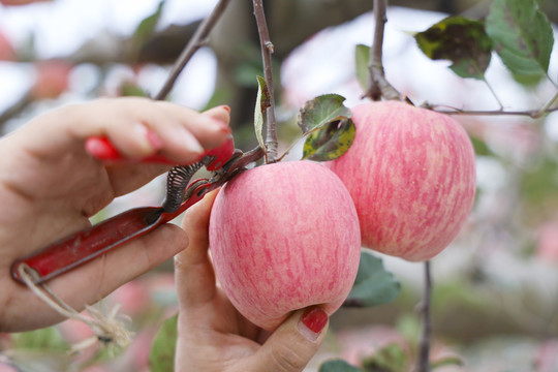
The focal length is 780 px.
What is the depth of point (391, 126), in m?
0.461
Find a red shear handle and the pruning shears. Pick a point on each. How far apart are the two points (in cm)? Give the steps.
Red shear handle: pixel (89, 244), depth ≈ 40.8 cm
Pruning shears: pixel (135, 216), depth ≈ 42.5 cm
Gap in the image plane ≈ 2.6 cm
Depth gap = 42.5 - 40.8 = 1.7 cm
Distance = √(gap in the image plane² + depth gap²) = √(2.6² + 1.7²) = 3.1 cm
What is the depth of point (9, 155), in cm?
36.8
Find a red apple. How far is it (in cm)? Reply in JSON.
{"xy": [284, 240], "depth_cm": 41.3}
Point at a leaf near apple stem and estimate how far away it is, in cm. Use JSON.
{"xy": [260, 110], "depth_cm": 44.2}
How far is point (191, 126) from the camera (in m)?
0.357
